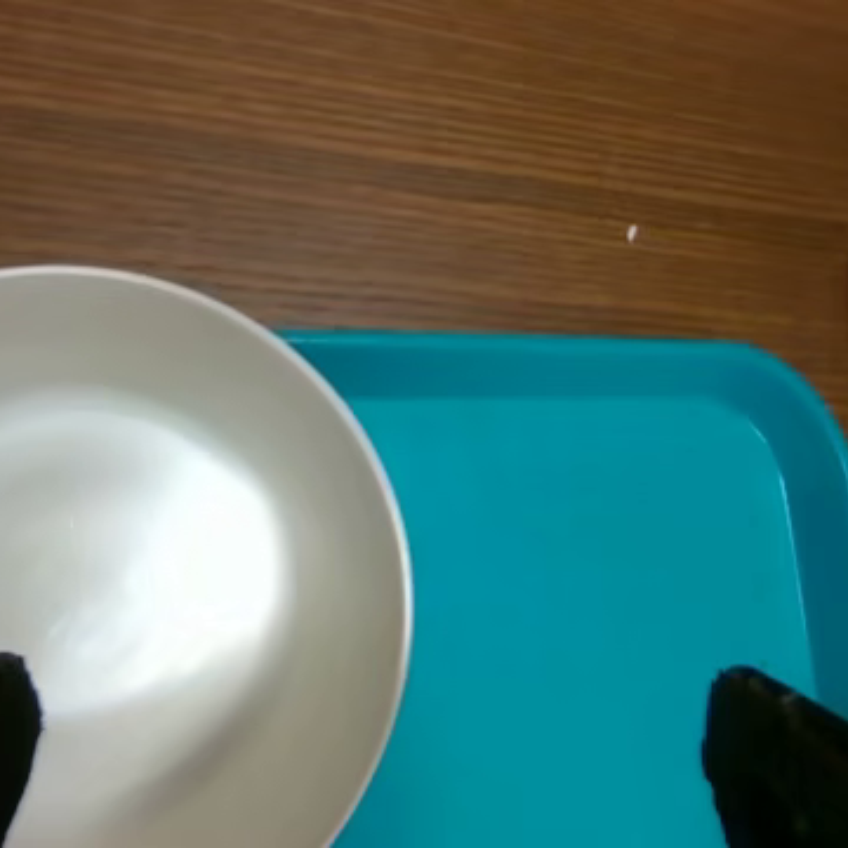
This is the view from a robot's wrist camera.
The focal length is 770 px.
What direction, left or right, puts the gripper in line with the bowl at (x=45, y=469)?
Left
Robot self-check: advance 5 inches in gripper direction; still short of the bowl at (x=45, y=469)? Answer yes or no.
No
